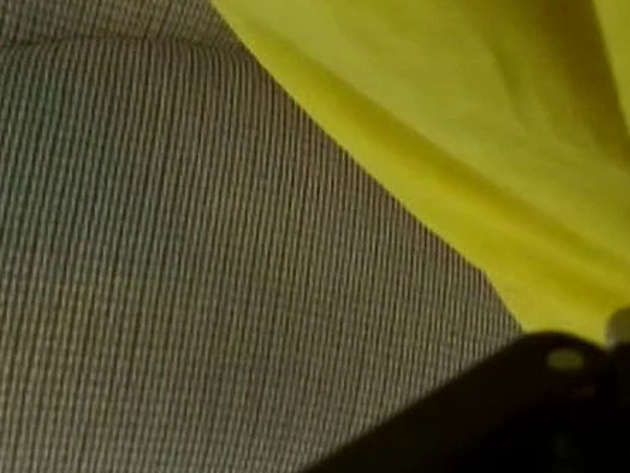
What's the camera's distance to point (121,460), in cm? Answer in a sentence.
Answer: Point (121,460) is at a depth of 58.5 centimeters.
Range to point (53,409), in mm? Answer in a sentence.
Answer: Seen from the camera, point (53,409) lies at a depth of 578 millimeters.
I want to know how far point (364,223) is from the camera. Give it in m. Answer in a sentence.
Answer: The range from the camera to point (364,223) is 0.627 meters.
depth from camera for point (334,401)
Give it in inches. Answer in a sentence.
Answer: The z-distance from the camera to point (334,401) is 23.9 inches.
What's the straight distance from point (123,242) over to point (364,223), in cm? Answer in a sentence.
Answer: The estimated distance from point (364,223) to point (123,242) is 13.4 centimeters.
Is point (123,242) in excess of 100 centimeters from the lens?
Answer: no
